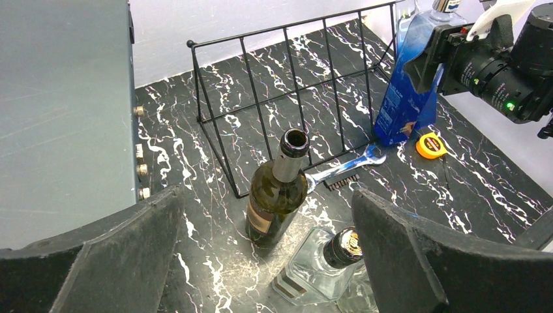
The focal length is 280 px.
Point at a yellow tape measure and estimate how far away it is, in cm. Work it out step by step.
Pixel: (431, 148)
Edge pixels: (424, 135), (435, 158)
Size in pixels = sqrt((435 - 424)**2 + (158 - 135)**2) = 25 px
True size ~ 5.9 cm
Distance from the camera = focal length * true size / size in pixels = 280 * 5.9 / 25 = 66.1 cm
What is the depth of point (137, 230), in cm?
9.5
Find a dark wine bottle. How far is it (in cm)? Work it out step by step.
Pixel: (279, 182)
Edge pixels: (255, 173), (302, 202)
Size in pixels = sqrt((302 - 255)**2 + (202 - 173)**2) = 55 px
True size ~ 6.8 cm
Distance from the camera = focal length * true size / size in pixels = 280 * 6.8 / 55 = 34.6 cm
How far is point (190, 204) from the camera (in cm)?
52.1
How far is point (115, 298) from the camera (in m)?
0.082
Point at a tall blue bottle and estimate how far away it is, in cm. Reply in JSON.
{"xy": [407, 109], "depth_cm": 55.3}
